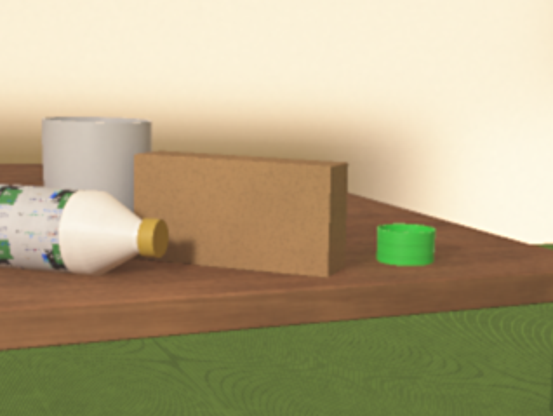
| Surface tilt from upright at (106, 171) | 2° |
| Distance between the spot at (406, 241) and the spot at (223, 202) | 165 millimeters |
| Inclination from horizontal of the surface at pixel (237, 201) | 90° |
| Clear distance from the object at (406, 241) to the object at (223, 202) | 46 millimeters |
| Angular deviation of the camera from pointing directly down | 82° |
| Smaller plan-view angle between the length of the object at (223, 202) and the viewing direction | 68° |
